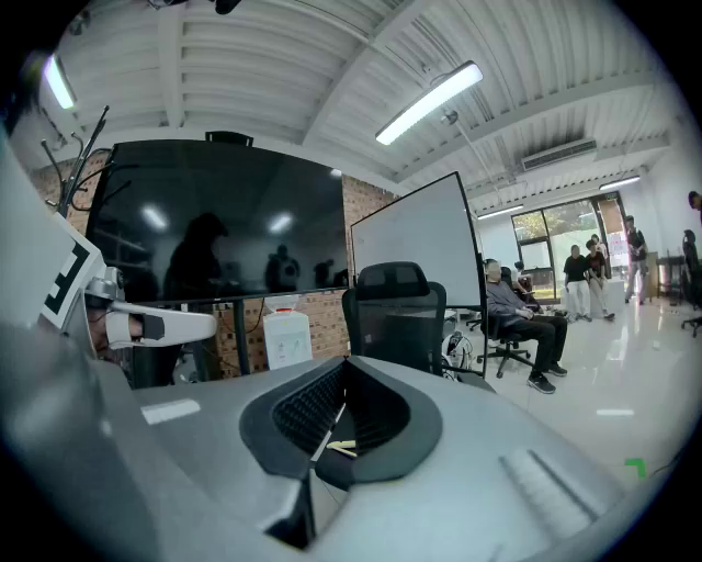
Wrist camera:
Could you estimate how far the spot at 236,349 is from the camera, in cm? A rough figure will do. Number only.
107

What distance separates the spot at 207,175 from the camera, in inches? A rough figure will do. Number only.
19

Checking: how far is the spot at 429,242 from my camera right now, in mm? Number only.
1018

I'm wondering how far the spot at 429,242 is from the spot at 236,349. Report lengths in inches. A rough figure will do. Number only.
63

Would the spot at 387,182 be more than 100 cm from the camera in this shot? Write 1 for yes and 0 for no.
1

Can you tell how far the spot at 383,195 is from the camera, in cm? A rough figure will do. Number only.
218

